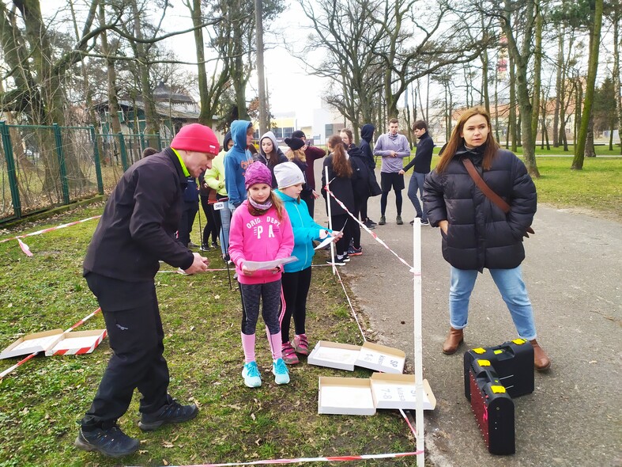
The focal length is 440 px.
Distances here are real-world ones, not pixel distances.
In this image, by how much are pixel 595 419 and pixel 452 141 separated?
2.19 metres

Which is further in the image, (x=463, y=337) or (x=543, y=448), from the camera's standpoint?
(x=463, y=337)

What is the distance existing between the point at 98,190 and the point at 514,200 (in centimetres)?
1443

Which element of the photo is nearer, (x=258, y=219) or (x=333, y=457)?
(x=333, y=457)

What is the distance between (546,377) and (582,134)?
19.0 metres

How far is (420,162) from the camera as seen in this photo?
29.5 ft

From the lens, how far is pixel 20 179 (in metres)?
10.6

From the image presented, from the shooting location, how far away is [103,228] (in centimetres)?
260

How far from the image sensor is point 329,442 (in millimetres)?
2816

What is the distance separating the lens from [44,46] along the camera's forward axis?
1380 centimetres

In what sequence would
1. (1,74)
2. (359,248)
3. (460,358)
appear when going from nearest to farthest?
1. (460,358)
2. (359,248)
3. (1,74)

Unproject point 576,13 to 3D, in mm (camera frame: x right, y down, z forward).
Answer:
(12093, -9987, 20188)

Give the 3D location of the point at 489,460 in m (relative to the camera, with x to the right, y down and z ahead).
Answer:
(1.04, 1.32, 2.59)

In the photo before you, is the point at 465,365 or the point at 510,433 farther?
the point at 465,365

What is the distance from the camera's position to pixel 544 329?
166 inches

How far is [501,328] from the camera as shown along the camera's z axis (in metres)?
4.29

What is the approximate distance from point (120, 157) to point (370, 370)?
606 inches

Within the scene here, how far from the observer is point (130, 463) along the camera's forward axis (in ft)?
8.86

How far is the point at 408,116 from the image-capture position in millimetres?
46031

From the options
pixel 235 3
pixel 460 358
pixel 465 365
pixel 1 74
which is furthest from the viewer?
pixel 235 3

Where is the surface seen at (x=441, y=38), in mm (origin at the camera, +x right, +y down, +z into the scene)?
(5690, -8501, 19344)

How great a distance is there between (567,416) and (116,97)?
1021 inches

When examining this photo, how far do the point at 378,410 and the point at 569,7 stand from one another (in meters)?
23.9
